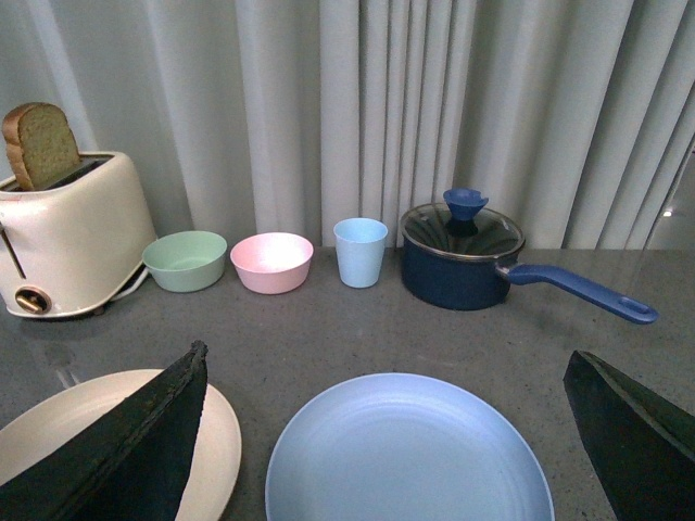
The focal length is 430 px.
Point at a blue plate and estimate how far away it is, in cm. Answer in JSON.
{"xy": [407, 449], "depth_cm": 38.7}
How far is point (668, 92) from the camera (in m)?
0.582
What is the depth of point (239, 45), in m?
0.592
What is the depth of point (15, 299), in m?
0.509
